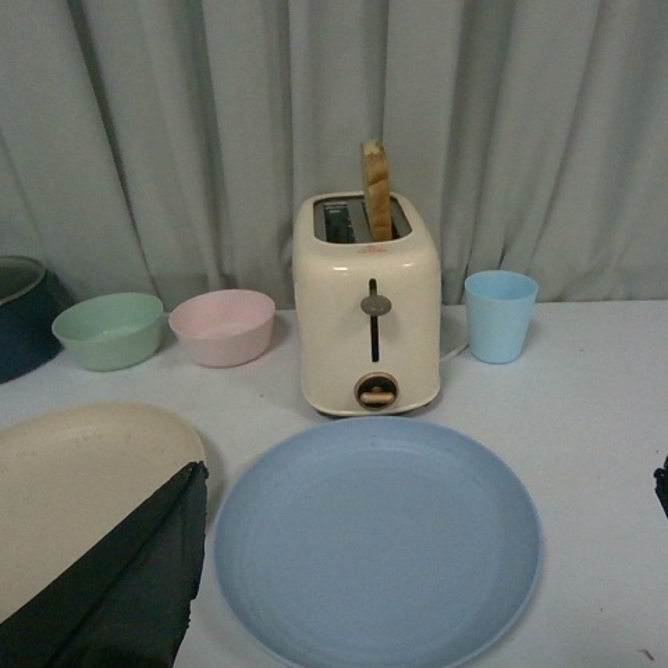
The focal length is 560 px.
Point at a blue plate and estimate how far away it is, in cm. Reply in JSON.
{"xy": [379, 544], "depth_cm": 39.1}
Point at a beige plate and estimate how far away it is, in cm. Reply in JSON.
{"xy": [46, 508], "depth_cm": 43.2}
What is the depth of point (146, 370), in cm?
60.9
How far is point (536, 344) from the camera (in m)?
0.634
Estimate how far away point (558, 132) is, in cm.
58.2
